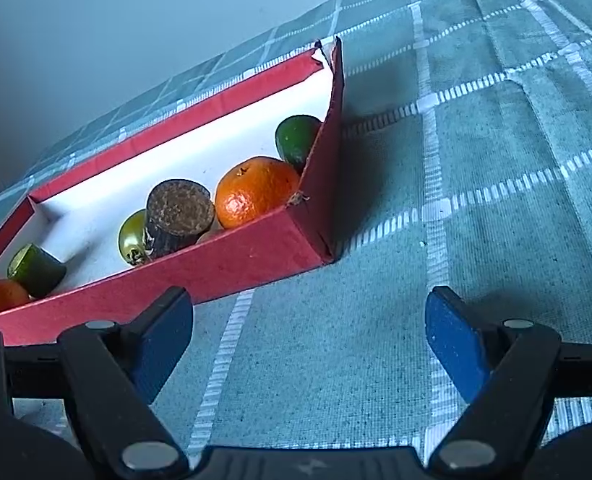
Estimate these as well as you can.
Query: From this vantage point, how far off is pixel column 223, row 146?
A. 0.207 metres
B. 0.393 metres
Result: B.
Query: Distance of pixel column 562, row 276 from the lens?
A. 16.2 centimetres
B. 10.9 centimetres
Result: A.
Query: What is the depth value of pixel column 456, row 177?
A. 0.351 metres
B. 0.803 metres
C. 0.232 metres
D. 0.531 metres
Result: C.
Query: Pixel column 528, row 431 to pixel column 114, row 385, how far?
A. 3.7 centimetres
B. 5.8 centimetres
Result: B.
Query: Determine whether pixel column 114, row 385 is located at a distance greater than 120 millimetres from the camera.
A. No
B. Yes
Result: A.
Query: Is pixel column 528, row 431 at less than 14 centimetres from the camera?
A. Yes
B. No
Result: A.
